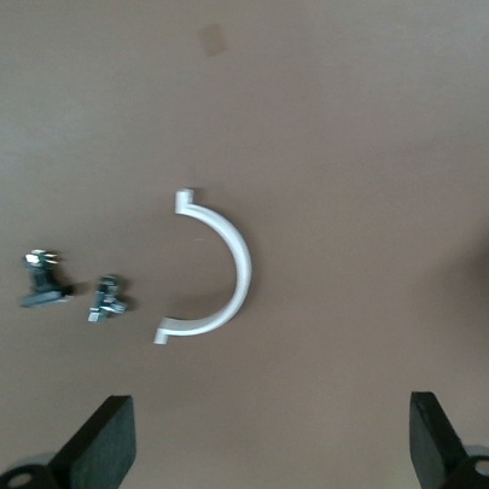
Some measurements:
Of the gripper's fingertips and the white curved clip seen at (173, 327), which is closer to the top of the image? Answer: The white curved clip seen at (173, 327).
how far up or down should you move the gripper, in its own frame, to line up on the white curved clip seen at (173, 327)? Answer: 9.7 centimeters down.
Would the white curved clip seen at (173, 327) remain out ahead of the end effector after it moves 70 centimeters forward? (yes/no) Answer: No.
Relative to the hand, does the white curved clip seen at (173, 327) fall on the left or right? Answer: left
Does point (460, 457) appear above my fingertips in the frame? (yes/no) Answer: No.
